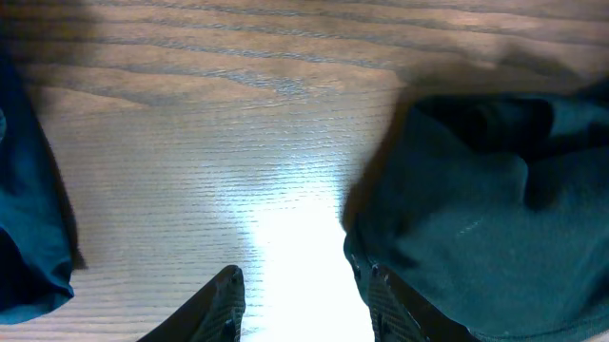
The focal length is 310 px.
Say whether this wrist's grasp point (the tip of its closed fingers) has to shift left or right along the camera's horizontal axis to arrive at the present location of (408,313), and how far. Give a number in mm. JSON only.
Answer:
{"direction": "right", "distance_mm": 23}

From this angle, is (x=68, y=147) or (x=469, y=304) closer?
(x=469, y=304)

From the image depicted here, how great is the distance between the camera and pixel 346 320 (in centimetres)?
25.6

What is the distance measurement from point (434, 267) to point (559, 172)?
8.8 cm

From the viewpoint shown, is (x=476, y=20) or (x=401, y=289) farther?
(x=476, y=20)

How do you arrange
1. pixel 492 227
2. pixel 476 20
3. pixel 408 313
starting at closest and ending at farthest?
1. pixel 408 313
2. pixel 492 227
3. pixel 476 20

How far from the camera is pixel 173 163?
0.692 feet

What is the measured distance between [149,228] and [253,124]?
10.9cm

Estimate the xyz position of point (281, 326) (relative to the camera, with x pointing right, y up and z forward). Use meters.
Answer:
(-0.022, -0.128, 0.255)

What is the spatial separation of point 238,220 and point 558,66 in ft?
0.796

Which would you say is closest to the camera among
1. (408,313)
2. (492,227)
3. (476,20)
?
(408,313)

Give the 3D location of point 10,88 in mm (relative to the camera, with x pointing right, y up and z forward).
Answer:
(-176, 49, 182)

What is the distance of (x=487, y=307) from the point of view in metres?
0.181

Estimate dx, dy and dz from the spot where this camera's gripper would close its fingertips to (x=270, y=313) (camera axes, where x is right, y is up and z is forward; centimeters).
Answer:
(-2.9, -8.2, 15.5)

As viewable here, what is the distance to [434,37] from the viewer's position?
0.640ft

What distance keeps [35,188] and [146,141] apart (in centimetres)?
7.1

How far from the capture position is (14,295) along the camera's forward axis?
7.24 inches

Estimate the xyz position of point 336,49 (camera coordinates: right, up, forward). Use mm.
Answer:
(18, 77, 195)

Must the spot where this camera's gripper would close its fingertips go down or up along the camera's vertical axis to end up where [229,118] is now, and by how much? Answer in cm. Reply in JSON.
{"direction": "up", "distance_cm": 6.9}

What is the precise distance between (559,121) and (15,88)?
0.331m

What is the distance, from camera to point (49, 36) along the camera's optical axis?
0.185 meters

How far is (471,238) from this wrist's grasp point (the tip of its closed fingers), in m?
0.116

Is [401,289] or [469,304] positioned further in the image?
[469,304]

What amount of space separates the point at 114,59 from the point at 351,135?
6.22 inches

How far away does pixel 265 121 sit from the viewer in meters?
0.206

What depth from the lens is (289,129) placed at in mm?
208

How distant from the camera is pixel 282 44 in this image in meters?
0.192
